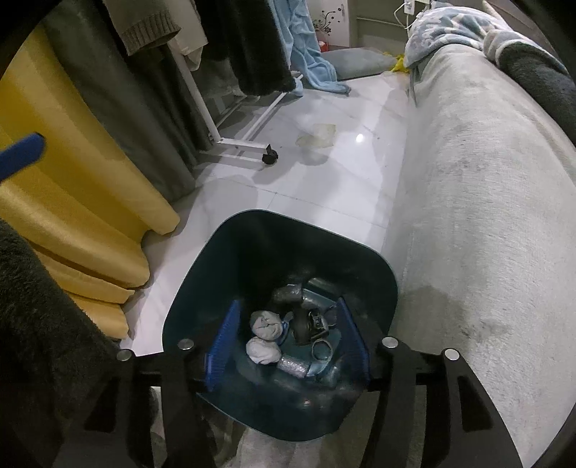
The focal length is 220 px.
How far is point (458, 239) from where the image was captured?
0.395 feet

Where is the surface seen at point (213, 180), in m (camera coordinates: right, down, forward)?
(-0.247, -0.206, 0.687)

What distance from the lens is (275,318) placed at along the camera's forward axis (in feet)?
1.422

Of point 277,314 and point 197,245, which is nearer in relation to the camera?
point 277,314

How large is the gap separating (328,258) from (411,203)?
13.8 centimetres

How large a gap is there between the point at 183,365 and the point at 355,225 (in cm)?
53.8

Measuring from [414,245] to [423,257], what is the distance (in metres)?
0.032

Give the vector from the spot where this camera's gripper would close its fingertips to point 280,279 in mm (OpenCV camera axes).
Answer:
(-17, 44, 354)

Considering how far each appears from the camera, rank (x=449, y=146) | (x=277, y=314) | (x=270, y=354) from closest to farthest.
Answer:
1. (x=449, y=146)
2. (x=270, y=354)
3. (x=277, y=314)

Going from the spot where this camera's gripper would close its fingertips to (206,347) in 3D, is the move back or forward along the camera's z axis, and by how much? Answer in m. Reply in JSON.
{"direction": "back", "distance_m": 0.055}

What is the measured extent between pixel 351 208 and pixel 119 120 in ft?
2.098

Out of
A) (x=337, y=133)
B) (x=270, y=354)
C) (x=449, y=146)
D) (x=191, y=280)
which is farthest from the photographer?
(x=337, y=133)

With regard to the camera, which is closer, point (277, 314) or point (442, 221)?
point (442, 221)

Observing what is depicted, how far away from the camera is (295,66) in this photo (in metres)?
0.831

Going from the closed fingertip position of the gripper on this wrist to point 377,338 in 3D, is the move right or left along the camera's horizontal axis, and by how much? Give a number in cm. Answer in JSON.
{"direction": "right", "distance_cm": 3.5}

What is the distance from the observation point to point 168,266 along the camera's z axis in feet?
1.909

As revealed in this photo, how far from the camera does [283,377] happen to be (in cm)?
40.7

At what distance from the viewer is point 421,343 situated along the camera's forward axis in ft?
0.368

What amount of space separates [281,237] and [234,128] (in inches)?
27.74

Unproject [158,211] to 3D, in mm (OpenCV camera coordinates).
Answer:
(-362, -86, 537)

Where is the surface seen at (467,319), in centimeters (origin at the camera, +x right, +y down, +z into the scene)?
(9.5, 4.1, 8.3)

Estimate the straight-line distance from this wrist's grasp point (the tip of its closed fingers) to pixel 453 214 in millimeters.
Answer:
140

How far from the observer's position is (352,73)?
854 mm

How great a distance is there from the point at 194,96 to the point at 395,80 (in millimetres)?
1028

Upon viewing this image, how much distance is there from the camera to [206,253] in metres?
0.255

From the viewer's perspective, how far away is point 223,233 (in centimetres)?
26.6

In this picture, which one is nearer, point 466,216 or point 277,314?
point 466,216
